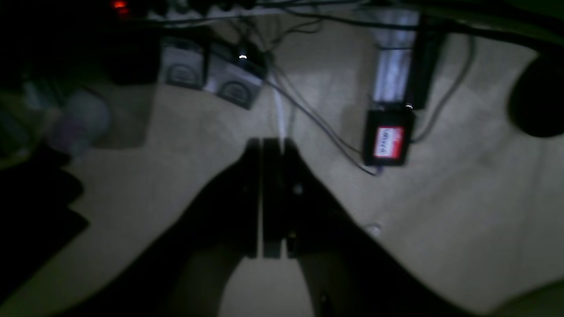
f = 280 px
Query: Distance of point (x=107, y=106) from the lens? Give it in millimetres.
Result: 655 mm
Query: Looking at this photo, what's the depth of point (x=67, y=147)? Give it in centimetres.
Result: 61.9 cm
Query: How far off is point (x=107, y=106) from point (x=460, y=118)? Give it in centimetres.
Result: 78.8 cm
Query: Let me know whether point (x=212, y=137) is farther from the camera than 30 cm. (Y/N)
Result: Y
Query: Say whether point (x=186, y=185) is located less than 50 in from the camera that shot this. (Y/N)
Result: Y
